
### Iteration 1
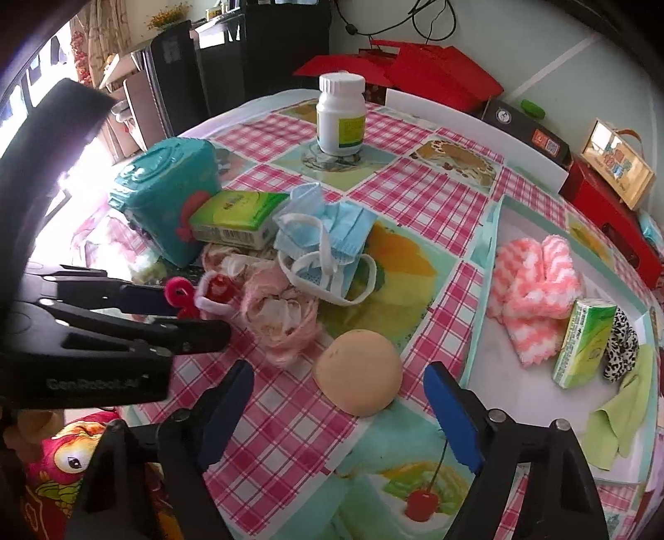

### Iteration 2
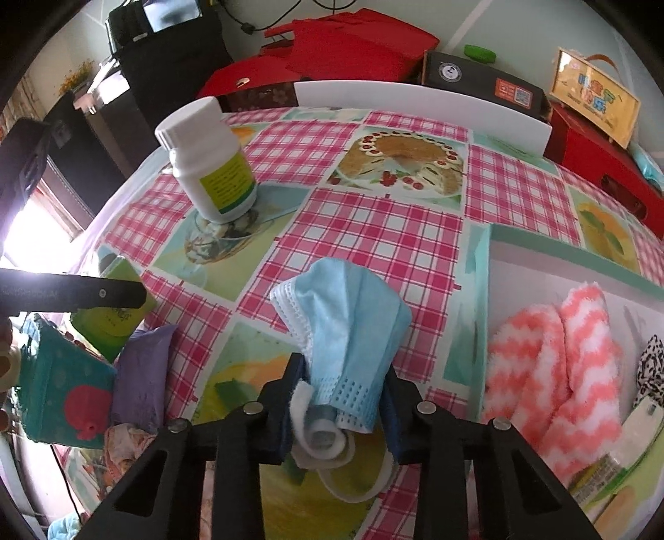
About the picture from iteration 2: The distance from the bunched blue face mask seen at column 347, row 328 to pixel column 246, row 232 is 14 centimetres.
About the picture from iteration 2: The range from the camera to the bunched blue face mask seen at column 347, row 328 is 10 centimetres.
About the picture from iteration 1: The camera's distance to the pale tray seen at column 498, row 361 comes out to 15 centimetres.
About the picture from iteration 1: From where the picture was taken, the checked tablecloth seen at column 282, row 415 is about 13 centimetres away.
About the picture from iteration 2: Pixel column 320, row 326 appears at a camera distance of 10 centimetres.
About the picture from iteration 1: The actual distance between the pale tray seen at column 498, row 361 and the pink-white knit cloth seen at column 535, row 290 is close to 6 centimetres.
